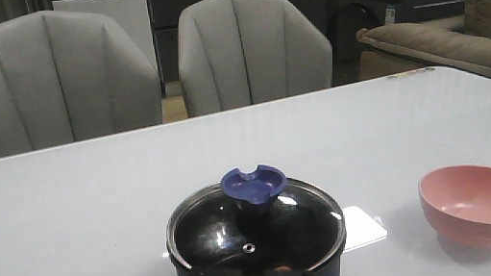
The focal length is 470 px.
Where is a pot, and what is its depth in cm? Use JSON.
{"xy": [259, 220], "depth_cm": 42.6}
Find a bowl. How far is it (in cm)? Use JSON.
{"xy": [481, 206], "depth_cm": 59.7}
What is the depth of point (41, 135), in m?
1.285
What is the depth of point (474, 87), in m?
1.028
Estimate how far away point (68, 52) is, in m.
1.281
